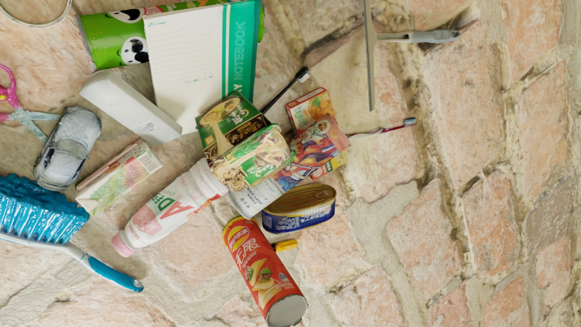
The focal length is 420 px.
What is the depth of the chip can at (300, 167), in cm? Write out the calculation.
Edges: (234, 206), (340, 129)
True size across the view ≈ 22.0 cm
Apparent size = √((340 − 234)² + (206 − 129)²) = 131 px
Distance from the camera = focal length × true size ÷ apparent size = 420 × 22.0 ÷ 131 = 70.5 cm
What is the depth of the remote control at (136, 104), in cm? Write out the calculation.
Edges: (87, 78), (174, 139)
True size across the view ≈ 14.3 cm
Apparent size = √((174 − 87)² + (139 − 78)²) = 106 px
Distance from the camera = focal length × true size ÷ apparent size = 420 × 14.3 ÷ 106 = 56.7 cm
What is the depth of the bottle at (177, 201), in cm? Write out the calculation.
Edges: (117, 252), (214, 175)
True size across the view ≈ 19.6 cm
Apparent size = √((214 − 117)² + (252 − 175)²) = 124 px
Distance from the camera = focal length × true size ÷ apparent size = 420 × 19.6 ÷ 124 = 66.4 cm
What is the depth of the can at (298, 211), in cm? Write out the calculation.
Edges: (261, 218), (335, 197)
True size across the view ≈ 14.2 cm
Apparent size = √((335 − 261)² + (218 − 197)²) = 77 px
Distance from the camera = focal length × true size ÷ apparent size = 420 × 14.2 ÷ 77 = 77.5 cm
